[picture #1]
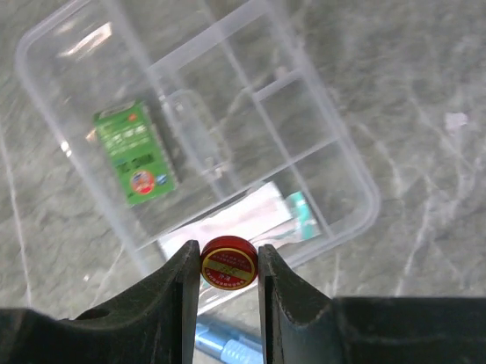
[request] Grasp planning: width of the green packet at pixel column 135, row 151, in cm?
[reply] 3.4 cm
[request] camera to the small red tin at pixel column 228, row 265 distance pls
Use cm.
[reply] 14.2 cm
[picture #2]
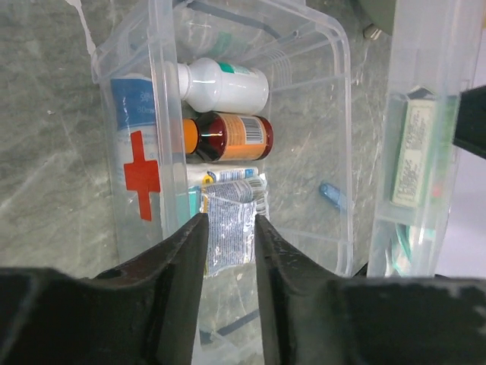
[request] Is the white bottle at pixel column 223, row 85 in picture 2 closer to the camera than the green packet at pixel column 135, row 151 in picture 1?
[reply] no
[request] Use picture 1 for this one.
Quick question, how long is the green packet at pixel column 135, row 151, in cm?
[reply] 6.2 cm
